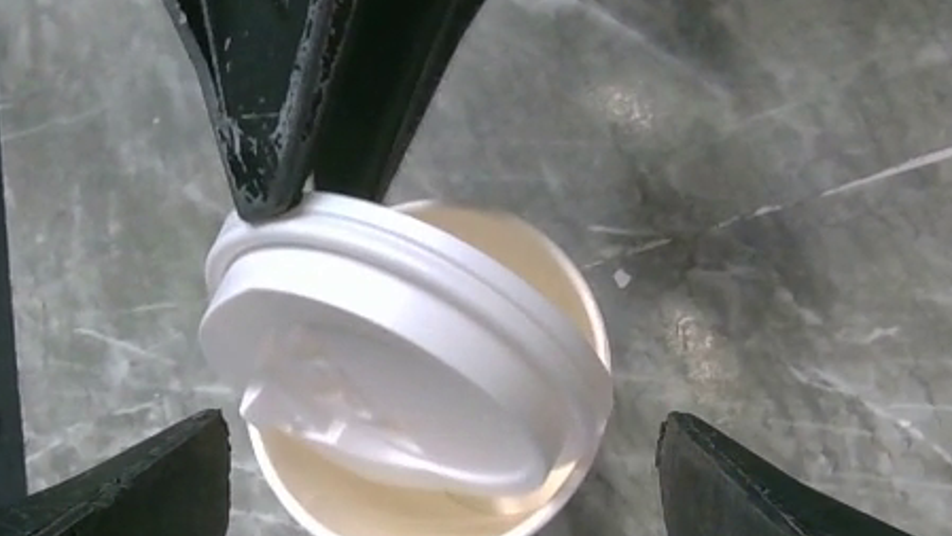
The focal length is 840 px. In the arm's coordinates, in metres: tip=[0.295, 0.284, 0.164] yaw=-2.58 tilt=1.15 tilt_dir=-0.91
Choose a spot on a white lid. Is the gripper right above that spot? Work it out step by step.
White lid: at (365, 333)
Where the gripper would land: (454, 439)
Offset right in the picture ≈ -0.012 m
Offset up in the picture ≈ 0.016 m
Picture right, in the arm's axes = (cos(yaw), sin(yaw)) = (cos(-2.58), sin(-2.58)) = (-0.846, -0.533)
Picture up, in the arm's axes = (-sin(yaw), cos(yaw)) = (0.533, -0.846)
Move = offset right · picture right + offset up · picture up = -0.012 · (-0.846, -0.533) + 0.016 · (0.533, -0.846) = (0.019, -0.007) m
Target = tip + move = (0.295, 0.284) + (0.019, -0.007) = (0.314, 0.277) m
Length of the move = √(0.019² + (-0.007)²) = 0.02025 m
Lined up (within 0.02 m)? 0.02025 ≥ 0.02, so no
